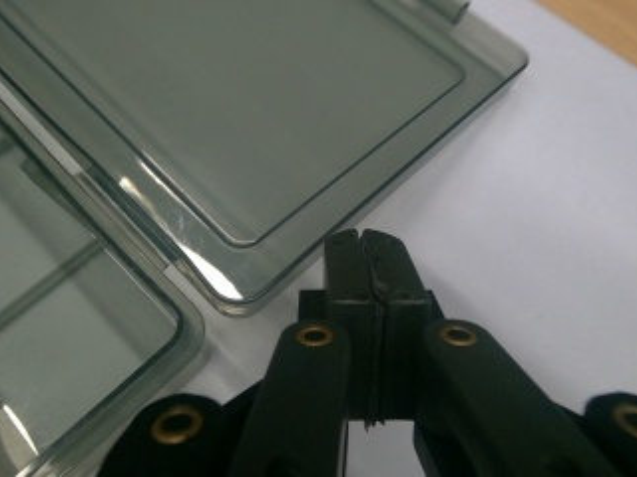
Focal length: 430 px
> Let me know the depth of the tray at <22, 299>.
4.7 inches
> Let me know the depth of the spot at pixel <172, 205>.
5.2 inches
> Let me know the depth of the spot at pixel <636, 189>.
5.7 inches
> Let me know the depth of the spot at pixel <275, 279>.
5.0 inches
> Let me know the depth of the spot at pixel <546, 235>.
5.4 inches
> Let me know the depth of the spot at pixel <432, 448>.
2.7 inches
